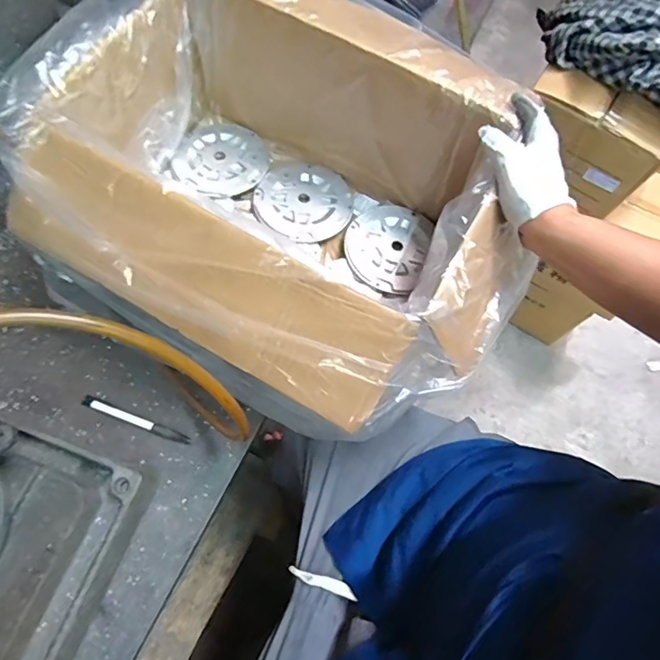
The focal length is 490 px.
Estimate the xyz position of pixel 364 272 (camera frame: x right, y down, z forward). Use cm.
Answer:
(4.5, -7.6, 63.4)

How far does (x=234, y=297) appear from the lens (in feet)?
1.455

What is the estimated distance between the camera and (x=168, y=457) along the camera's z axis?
576mm

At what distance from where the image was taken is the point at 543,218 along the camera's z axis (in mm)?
446

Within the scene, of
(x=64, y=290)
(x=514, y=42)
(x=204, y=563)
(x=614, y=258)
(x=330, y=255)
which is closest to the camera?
(x=614, y=258)

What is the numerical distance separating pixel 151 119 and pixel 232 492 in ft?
2.343

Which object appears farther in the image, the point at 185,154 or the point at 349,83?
the point at 185,154

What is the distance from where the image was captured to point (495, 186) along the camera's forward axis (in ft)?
1.511

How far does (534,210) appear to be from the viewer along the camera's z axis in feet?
1.462

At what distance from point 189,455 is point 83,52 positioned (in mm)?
449

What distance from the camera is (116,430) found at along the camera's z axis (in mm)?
582

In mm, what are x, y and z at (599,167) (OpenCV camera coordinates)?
(480, -290, 867)

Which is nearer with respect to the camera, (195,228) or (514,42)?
(195,228)

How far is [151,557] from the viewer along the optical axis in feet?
1.758

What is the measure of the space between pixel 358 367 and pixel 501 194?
0.217 metres

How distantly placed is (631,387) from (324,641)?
3.785 ft

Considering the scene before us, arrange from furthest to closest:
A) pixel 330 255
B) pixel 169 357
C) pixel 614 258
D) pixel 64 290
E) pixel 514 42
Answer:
pixel 514 42 > pixel 330 255 > pixel 64 290 > pixel 614 258 > pixel 169 357

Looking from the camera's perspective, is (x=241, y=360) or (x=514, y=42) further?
(x=514, y=42)

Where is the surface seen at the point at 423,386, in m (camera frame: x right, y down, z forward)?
(0.086, 0.052, 0.445)

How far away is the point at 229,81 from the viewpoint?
0.665m

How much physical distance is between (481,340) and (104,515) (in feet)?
1.411

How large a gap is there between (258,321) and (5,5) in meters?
0.806

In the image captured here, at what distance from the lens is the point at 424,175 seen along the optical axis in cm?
61.6
